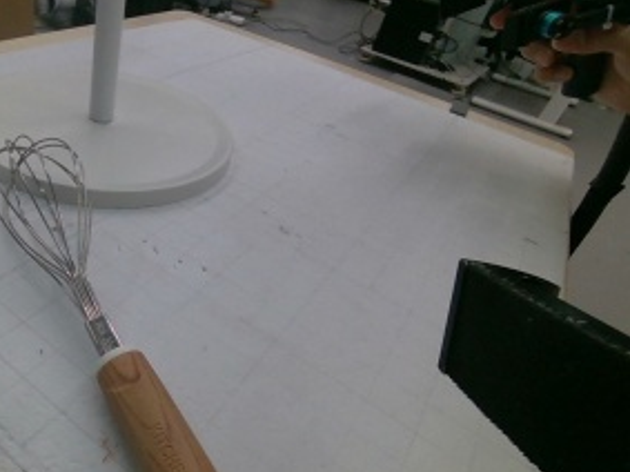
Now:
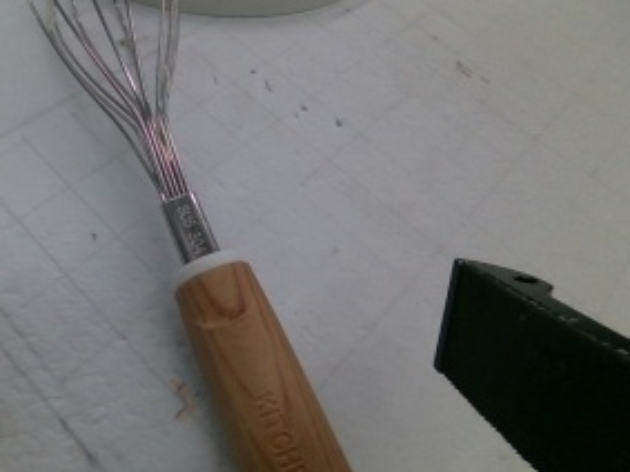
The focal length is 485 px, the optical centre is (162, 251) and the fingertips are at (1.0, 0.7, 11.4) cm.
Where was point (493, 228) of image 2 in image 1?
[309, 325]
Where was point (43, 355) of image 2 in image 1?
[8, 429]
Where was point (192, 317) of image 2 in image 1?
[108, 387]
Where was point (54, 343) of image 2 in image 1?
[16, 421]
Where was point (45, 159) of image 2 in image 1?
[5, 305]
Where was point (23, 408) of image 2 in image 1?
out of view
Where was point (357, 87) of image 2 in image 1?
[215, 246]
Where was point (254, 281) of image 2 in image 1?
[145, 361]
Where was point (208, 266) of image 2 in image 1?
[115, 354]
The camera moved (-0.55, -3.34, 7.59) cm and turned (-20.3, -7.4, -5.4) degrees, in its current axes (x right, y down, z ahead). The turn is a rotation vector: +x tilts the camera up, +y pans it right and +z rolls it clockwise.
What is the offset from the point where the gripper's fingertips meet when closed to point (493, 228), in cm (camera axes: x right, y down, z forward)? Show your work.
Match in image 1: (309, 325)
Lens distortion: small
With the camera's turn undone = (309, 325) rotated by (20.3, 7.4, 5.4) degrees = (382, 168)
Shift in x = 382 - 493 = -111 px
Pixels from centre = 382 - 162 = 220 px
Depth = (focal length · move right - pixels from centre · move ahead) / shift = (485 · (-0.55) - 220 · 7.59) / (-111) = (-266.75 - 1669.8) / (-111) = -1936.55 / (-111) = 17.4 cm
Right of the camera = (x - centre x) · depth / focal length = (493 - 162) · 17.4 / 485 = 11.9 cm
Down from the camera = (y - centre y) · depth / focal length = (228 - 251) · 17.4 / 485 = -0.8 cm
Offset = (right, down, depth) - fingertips = (11.9, -0.8, 17.4) - (1.0, 0.7, 11.4) = (10.9, -1.5, 6.0) cm
If I closed now, would that point be between the fingertips? no
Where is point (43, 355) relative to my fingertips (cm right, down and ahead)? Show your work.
Match in image 1: (8, 429)
Lens distortion: small
With the camera's turn undone = (8, 429) rotated by (20.3, 7.4, 5.4) degrees = (75, 236)
Shift in y = 236 - 355 = -119 px
Pixels from centre = 236 - 251 = -15 px
Depth = (focal length · move down - pixels from centre · move ahead) / shift = (485 · (-3.34) - (-15) · 7.59) / (-119) = (-1619.9 - (-113.85)) / (-119) = -1506.05 / (-119) = 12.7 cm
Right of the camera = (x - centre x) · depth / focal length = (43 - 162) · 12.7 / 485 = -3.1 cm
Down from the camera = (y - centre y) · depth / focal length = (355 - 251) · 12.7 / 485 = 2.7 cm
Offset = (right, down, depth) - fingertips = (-3.1, 2.7, 12.7) - (1.0, 0.7, 11.4) = (-4.1, 2.0, 1.3) cm
If I closed now, would that point be between the fingertips? no
